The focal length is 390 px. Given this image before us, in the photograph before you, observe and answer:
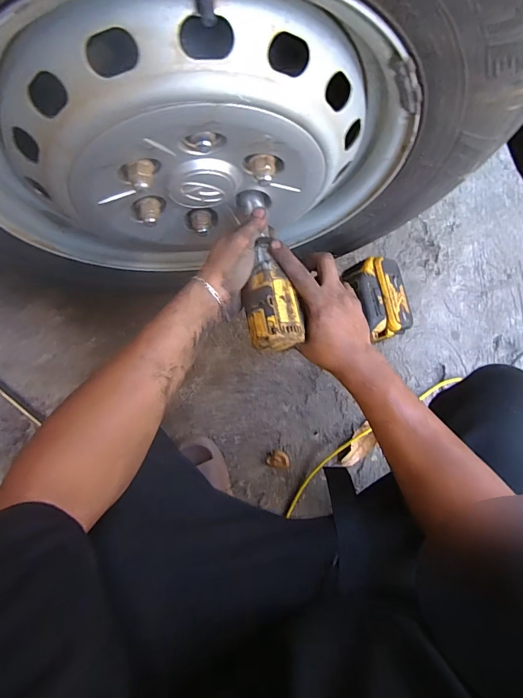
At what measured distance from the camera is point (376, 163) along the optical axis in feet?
1.46

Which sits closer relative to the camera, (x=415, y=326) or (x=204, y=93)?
(x=204, y=93)

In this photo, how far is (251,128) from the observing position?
1.057ft

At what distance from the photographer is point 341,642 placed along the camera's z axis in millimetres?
296

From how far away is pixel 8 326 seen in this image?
850 mm

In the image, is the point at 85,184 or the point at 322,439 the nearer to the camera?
the point at 85,184

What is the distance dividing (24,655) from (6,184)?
40.1 centimetres

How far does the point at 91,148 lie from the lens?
322mm

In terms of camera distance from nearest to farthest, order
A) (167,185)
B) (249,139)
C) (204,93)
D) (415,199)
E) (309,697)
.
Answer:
1. (309,697)
2. (204,93)
3. (249,139)
4. (167,185)
5. (415,199)

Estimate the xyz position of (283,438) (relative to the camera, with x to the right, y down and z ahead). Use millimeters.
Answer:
(45, 180, 781)

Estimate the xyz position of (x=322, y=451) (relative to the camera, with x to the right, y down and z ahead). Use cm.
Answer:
(12.3, 20.6, 77.6)

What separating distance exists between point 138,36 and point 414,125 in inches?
9.89

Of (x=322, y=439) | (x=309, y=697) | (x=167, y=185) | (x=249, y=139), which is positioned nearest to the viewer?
(x=309, y=697)

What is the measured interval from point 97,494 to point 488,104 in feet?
1.50

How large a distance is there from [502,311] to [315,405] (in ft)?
1.36

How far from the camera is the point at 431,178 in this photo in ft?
1.42

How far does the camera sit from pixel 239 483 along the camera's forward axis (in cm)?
78.4

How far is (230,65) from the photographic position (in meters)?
0.27

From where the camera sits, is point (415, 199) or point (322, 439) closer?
point (415, 199)

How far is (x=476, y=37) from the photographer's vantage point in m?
0.26

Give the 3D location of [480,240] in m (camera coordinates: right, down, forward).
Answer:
(0.444, -0.221, 0.786)

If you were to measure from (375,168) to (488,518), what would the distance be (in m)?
0.38

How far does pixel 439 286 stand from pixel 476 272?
0.08 meters
